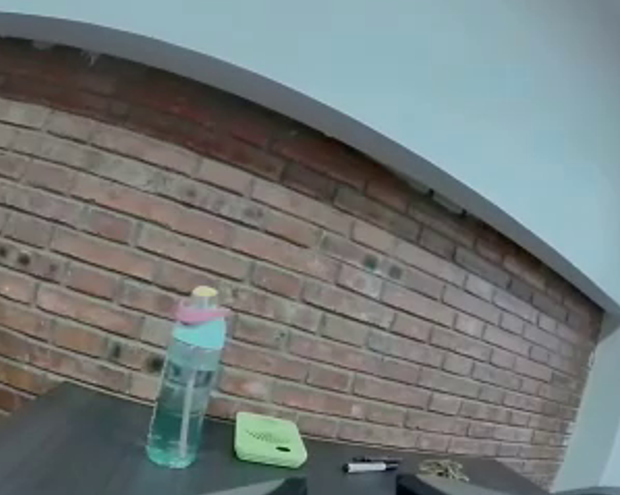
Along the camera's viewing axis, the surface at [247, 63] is 0.590 metres out.
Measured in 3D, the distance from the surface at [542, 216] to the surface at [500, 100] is 0.340 metres.
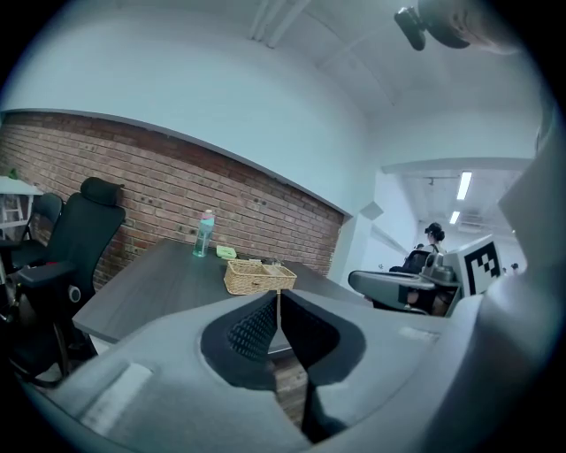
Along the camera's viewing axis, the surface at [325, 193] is 1.219 metres out.
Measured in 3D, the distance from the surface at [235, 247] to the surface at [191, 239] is 0.332 metres.
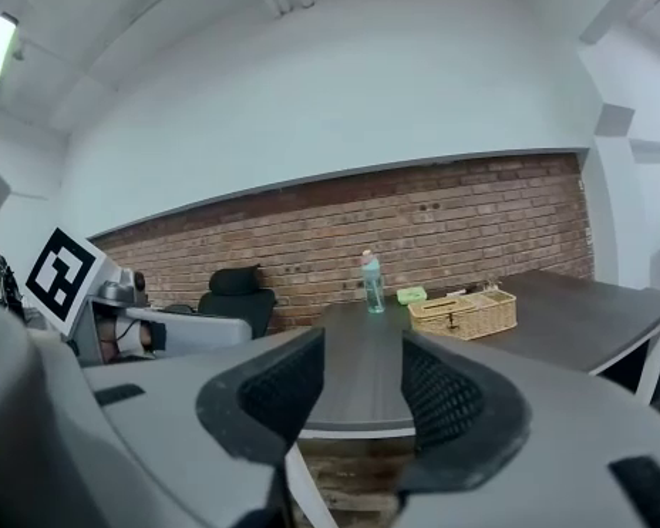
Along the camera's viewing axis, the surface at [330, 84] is 0.927 metres out.
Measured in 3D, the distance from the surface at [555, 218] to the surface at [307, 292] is 1.529 metres.
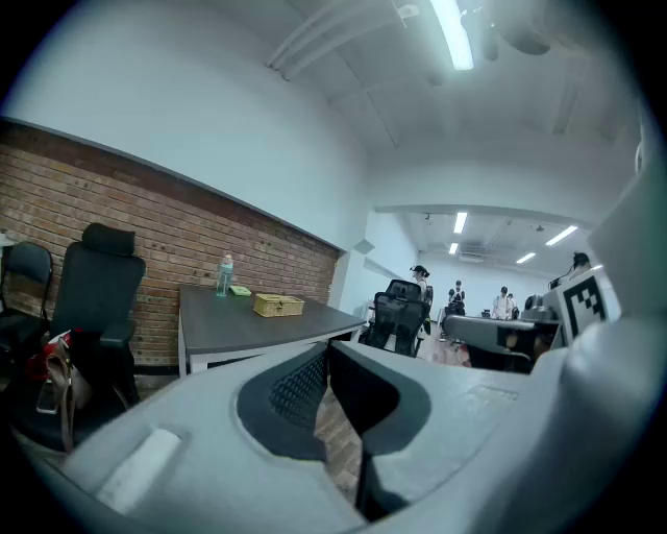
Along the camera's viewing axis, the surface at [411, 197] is 1.802 metres out.
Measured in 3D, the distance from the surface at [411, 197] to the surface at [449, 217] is 2.472 metres.
